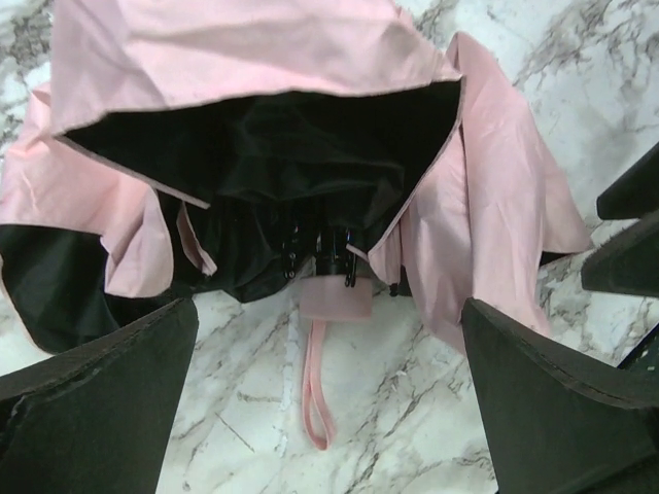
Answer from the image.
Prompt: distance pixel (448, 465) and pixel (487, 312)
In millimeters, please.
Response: 191 millimeters.

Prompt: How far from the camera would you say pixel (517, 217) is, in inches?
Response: 6.5 inches.

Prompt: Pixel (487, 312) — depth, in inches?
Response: 5.0 inches.

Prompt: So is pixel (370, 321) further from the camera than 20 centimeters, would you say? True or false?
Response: True.

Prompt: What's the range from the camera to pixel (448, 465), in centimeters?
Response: 27.4 centimeters.

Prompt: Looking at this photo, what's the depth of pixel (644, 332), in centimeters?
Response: 30.4 centimeters.

